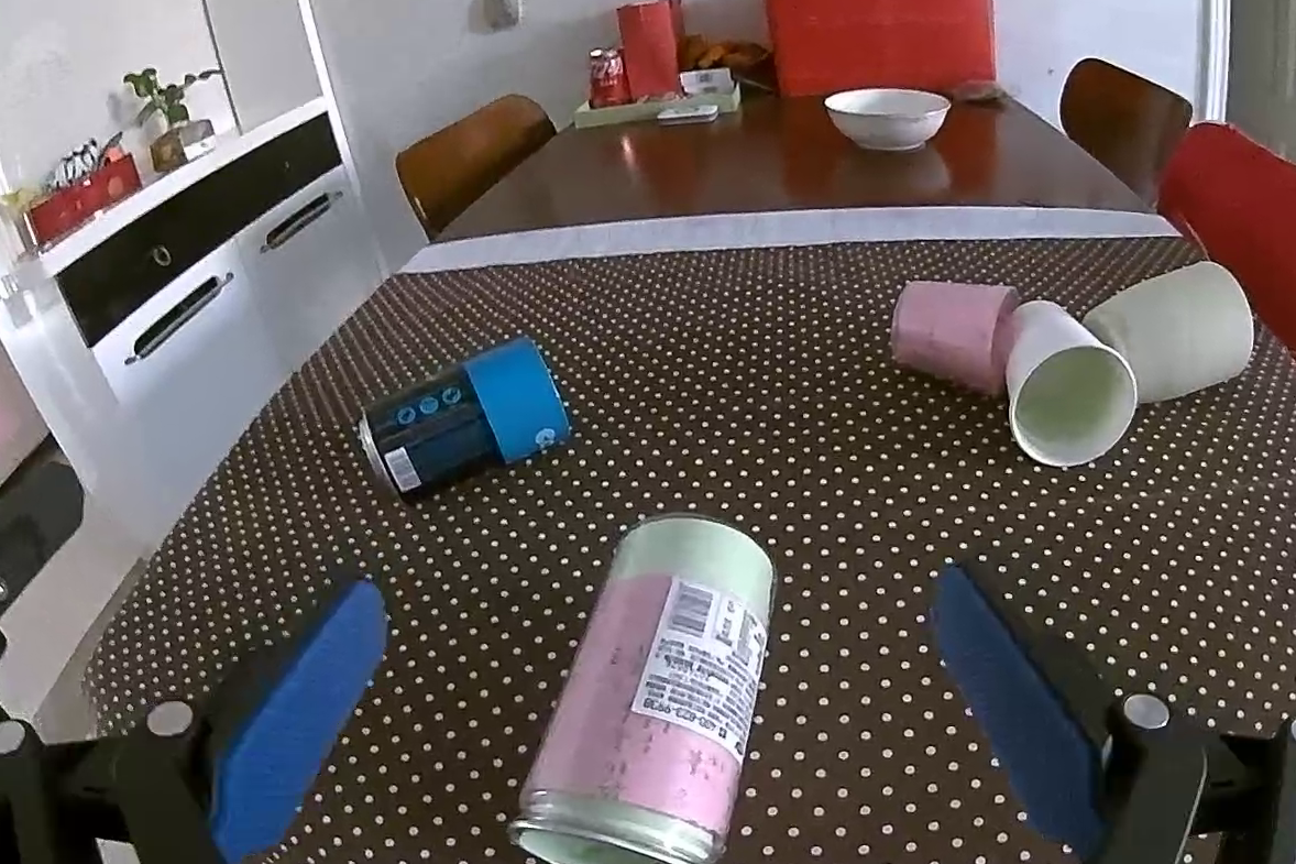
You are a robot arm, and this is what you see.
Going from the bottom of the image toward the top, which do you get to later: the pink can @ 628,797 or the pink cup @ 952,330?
the pink cup
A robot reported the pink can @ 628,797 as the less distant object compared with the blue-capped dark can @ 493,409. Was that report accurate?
yes
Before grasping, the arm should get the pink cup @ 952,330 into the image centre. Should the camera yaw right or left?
right
